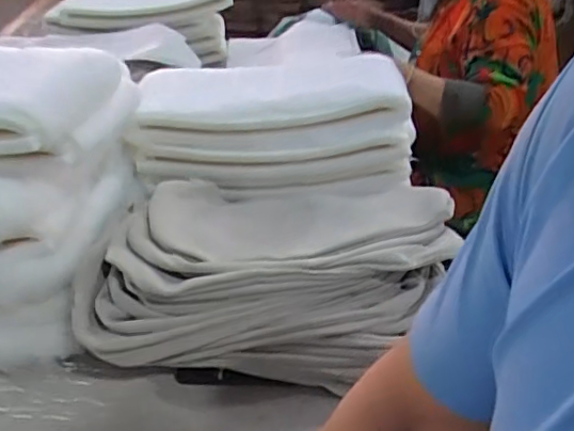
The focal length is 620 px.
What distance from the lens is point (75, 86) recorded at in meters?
0.845

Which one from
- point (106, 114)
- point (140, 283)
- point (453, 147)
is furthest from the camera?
point (453, 147)

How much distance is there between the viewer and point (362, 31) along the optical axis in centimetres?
167.9

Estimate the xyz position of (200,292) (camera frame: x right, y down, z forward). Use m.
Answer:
(-0.107, 0.095, 0.762)

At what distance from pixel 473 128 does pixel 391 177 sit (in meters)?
0.481

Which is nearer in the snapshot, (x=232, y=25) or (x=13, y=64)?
(x=13, y=64)

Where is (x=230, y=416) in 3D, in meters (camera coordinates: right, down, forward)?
(-0.070, 0.252, 0.781)

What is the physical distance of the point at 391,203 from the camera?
916mm

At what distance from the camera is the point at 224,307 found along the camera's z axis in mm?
762

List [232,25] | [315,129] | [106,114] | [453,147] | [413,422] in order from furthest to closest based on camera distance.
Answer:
[232,25]
[453,147]
[315,129]
[106,114]
[413,422]

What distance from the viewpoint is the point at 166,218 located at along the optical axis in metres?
0.890

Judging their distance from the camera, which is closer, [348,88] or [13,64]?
[13,64]

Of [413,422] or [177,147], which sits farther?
[177,147]

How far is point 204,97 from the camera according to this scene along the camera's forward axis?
3.574ft

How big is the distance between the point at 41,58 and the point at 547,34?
1.039m

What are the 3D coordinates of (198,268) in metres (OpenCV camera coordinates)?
(-0.109, 0.065, 0.765)

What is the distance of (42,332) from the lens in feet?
2.779

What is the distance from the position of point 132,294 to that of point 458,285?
19.35 inches

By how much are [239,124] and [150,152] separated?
0.152 metres

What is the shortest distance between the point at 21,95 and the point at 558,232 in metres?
0.747

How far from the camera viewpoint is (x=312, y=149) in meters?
1.011

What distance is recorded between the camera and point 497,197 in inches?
13.34

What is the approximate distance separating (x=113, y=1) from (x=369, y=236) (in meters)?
1.150
